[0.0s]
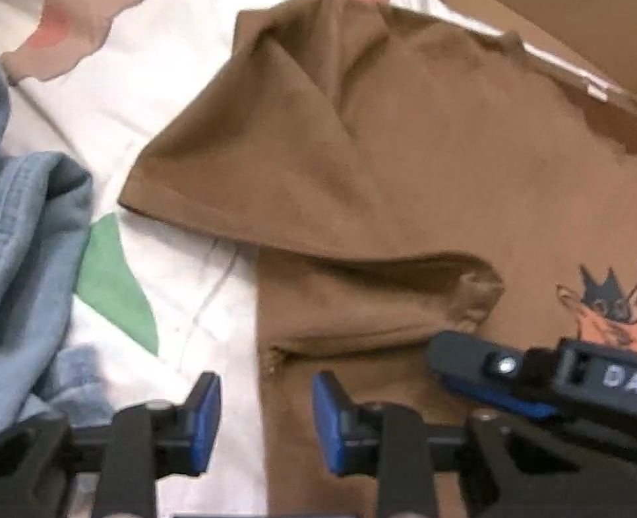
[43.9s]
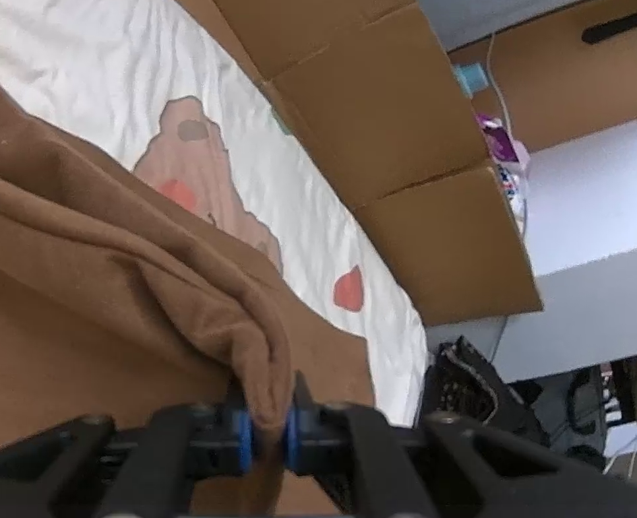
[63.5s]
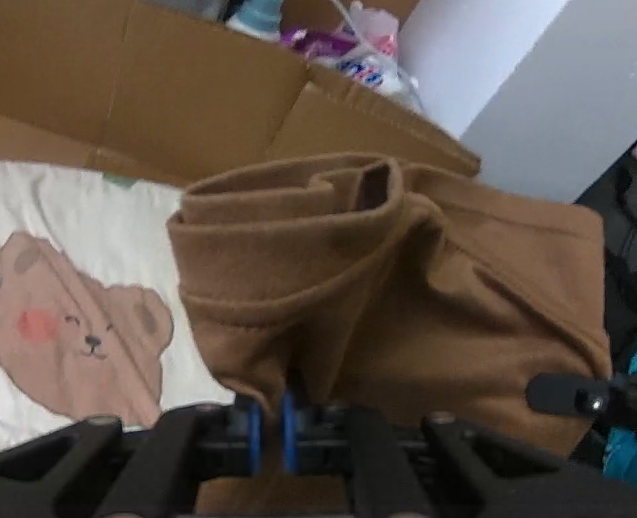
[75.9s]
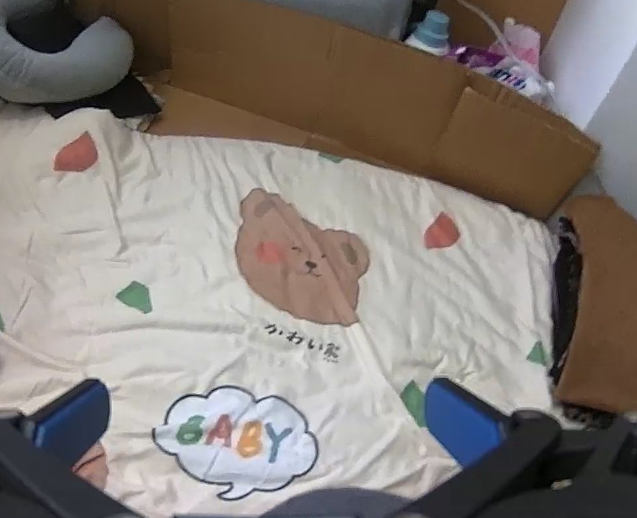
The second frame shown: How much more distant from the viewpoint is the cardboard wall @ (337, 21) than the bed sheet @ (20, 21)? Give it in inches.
The cardboard wall @ (337, 21) sits 10.1 inches further back.
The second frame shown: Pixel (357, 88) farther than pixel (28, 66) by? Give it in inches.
11.6 inches farther.
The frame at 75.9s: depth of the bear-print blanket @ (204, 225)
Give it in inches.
Close to 26.4 inches.
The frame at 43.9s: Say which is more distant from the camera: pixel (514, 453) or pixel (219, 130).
Pixel (219, 130) sits farther back.
